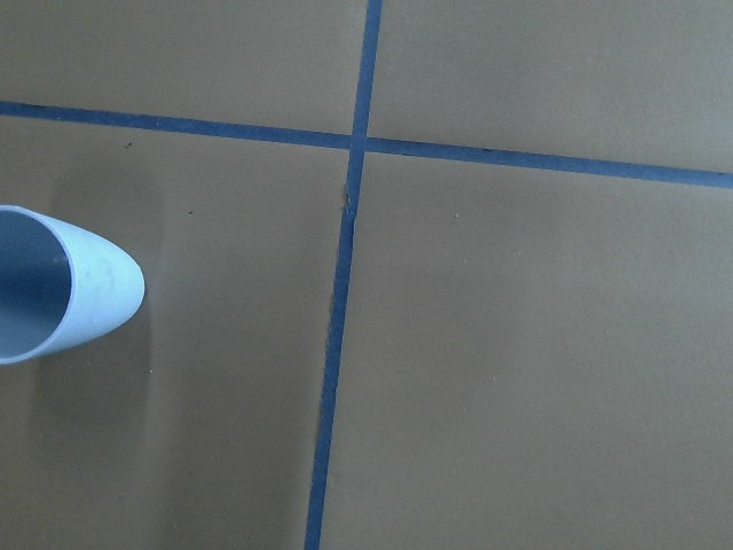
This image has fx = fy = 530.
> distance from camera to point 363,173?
Point 363,173 sits about 14.4 in away.
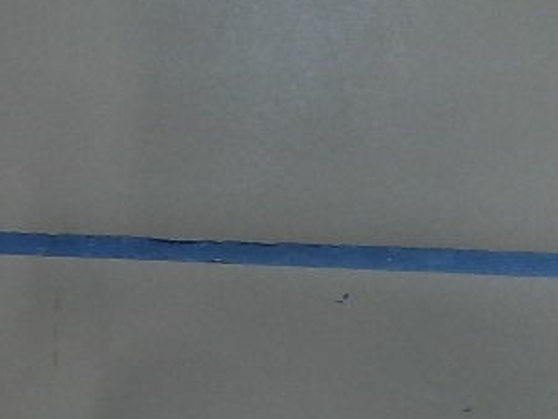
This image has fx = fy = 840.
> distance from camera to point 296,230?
Point 296,230 sits about 14.1 in away.
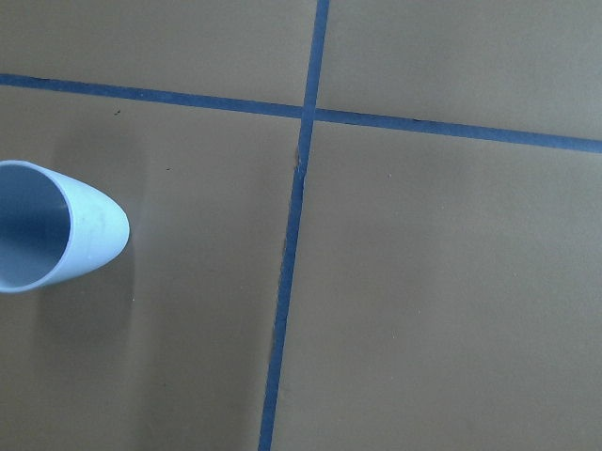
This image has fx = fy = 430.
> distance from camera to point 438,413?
Point 438,413 sits about 13.7 in away.
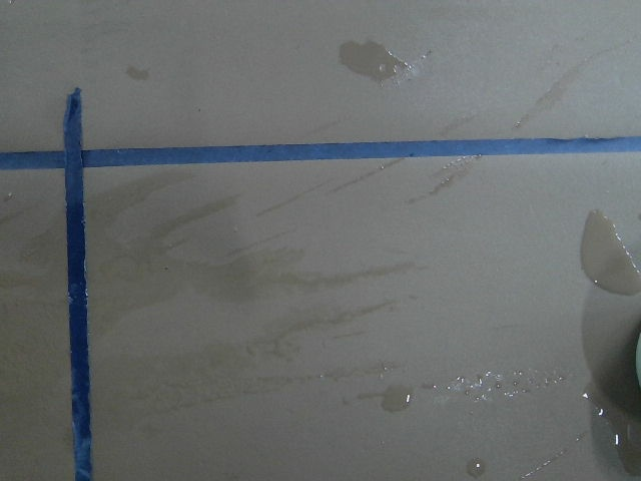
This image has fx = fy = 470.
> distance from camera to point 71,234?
Point 71,234 sits about 10.5 in away.
